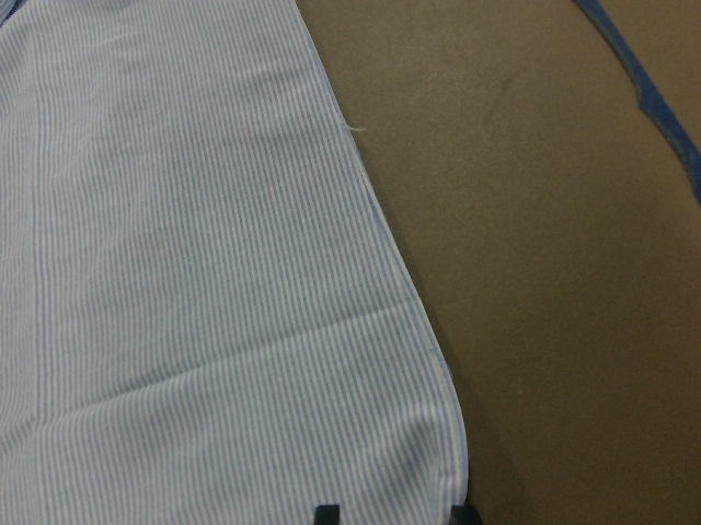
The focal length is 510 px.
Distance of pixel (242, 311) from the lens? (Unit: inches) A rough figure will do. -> 8 inches.
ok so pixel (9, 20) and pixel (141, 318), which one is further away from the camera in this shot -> Pixel (9, 20).
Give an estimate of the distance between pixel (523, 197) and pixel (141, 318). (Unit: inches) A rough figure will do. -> 6 inches.
